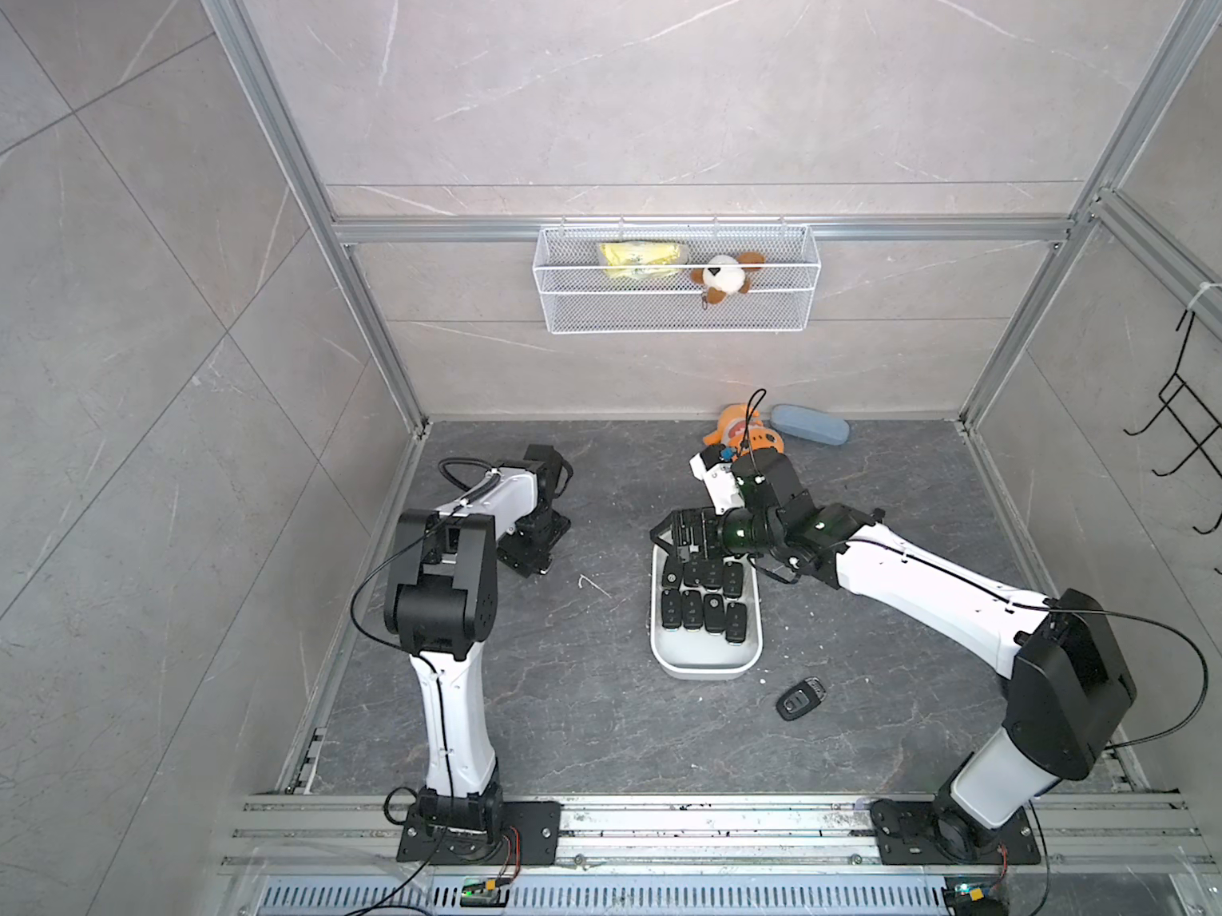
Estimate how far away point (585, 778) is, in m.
0.80
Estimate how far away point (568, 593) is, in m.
0.98
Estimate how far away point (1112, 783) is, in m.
0.79
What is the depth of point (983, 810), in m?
0.62
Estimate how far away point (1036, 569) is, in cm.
106.3
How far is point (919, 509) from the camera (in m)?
1.08
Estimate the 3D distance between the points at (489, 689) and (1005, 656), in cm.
69.8
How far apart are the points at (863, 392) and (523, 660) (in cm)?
83.8
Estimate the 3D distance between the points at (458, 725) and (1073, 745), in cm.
55.5
